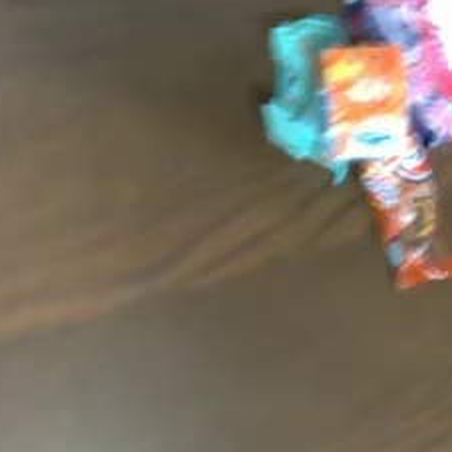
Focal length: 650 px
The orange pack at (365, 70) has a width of 54 millimeters.
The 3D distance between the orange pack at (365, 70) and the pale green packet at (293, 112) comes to 57 millimeters.
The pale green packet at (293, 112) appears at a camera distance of 459 millimeters.
